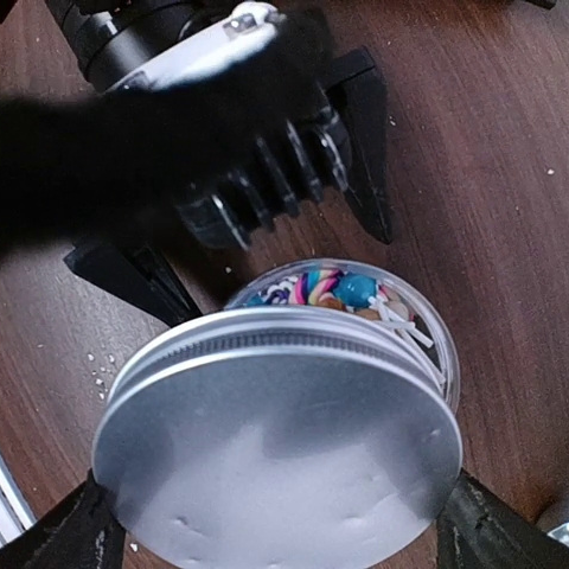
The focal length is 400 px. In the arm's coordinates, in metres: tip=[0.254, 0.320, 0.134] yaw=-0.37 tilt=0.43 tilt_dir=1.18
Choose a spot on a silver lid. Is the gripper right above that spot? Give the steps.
Silver lid: at (273, 438)
Where the gripper would land: (279, 497)
Offset right in the image ≈ -0.001 m
Offset up in the image ≈ 0.024 m
Image right, in the arm's axes = (cos(yaw), sin(yaw)) = (cos(-0.37), sin(-0.37)) = (0.932, -0.362)
Image up, in the arm's axes = (-sin(yaw), cos(yaw)) = (0.362, 0.932)
Move = offset right × image right + offset up × image up = -0.001 × (0.932, -0.362) + 0.024 × (0.362, 0.932) = (0.008, 0.023) m
Target = tip + move = (0.254, 0.320) + (0.008, 0.023) = (0.262, 0.343) m
Length of the move = √(0.008² + 0.023²) = 0.024 m
Lined up (within 0.02 m)? 0.024 ≥ 0.02, so no
